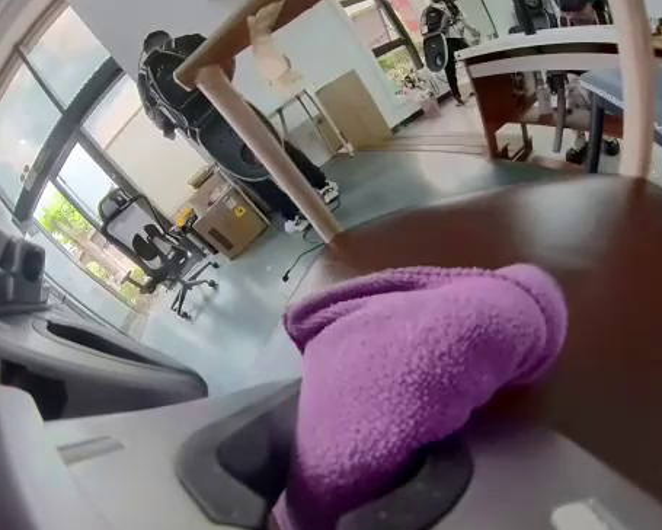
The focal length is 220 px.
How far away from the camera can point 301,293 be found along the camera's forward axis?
0.773 feet

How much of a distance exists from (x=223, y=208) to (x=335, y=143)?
1360 millimetres

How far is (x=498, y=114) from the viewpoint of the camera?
2.331 feet

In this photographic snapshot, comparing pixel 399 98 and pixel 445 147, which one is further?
pixel 399 98

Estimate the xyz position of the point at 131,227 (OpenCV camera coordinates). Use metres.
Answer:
(-1.624, -0.323, 1.430)

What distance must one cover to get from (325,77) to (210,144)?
1.85m

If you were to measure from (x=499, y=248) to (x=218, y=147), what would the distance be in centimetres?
131.0

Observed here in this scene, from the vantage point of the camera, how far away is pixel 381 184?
123.3 cm

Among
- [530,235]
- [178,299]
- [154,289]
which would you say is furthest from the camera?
[178,299]

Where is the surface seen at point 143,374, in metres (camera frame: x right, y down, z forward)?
(-0.079, 0.045, 0.069)

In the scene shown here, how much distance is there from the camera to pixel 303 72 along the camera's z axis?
1.95 metres

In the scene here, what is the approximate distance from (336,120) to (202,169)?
1.53m

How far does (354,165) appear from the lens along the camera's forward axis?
174.3cm

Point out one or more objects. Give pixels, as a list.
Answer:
- seat (652,286)
- cloth (428,357)

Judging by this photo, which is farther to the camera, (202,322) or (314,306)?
(202,322)

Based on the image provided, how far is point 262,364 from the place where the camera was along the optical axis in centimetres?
19.3

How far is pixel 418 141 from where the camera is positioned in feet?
5.44

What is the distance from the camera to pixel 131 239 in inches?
53.39
